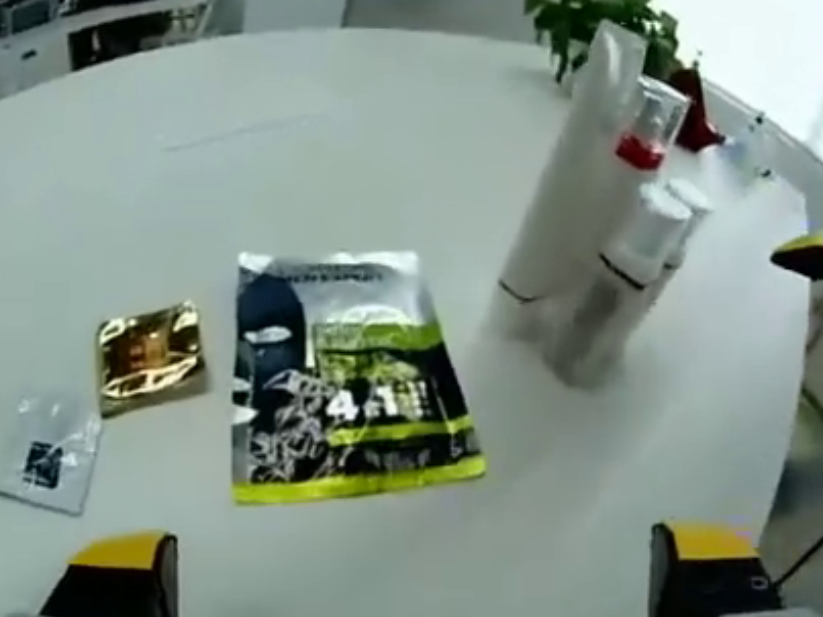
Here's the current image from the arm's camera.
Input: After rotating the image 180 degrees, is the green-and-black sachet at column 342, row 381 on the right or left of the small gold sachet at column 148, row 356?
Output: left
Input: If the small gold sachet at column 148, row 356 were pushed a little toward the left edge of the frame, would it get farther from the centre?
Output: yes
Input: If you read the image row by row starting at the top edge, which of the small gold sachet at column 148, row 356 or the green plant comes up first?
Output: the green plant
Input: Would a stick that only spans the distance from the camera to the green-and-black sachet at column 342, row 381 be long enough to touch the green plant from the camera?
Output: no
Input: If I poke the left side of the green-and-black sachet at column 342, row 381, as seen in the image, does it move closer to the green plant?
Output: yes
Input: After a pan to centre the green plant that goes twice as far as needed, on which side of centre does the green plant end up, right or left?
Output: left
